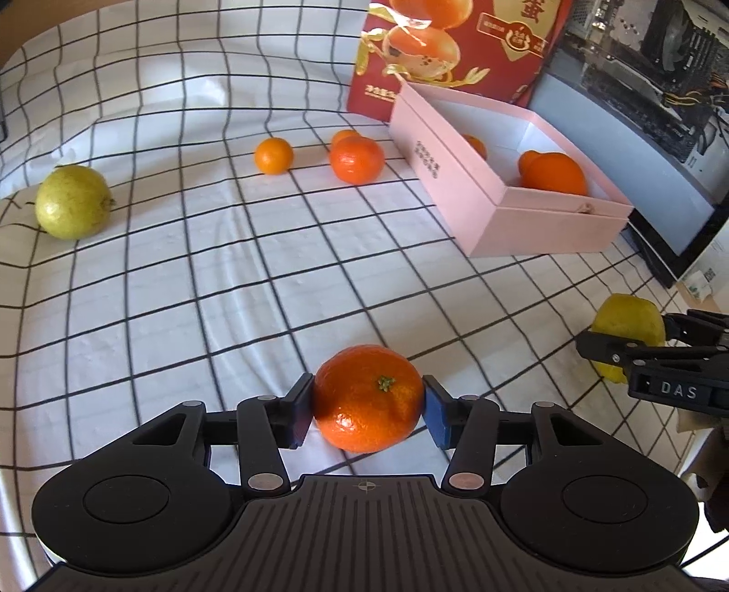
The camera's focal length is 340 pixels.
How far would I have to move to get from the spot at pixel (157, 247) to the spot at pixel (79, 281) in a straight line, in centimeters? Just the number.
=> 6.6
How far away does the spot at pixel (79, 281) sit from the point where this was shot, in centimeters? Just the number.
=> 17.4
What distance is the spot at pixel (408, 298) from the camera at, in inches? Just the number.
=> 8.5
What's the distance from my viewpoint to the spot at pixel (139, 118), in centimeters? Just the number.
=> 23.5
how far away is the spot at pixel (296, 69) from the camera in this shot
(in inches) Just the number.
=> 12.5
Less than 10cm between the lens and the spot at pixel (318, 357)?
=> No.
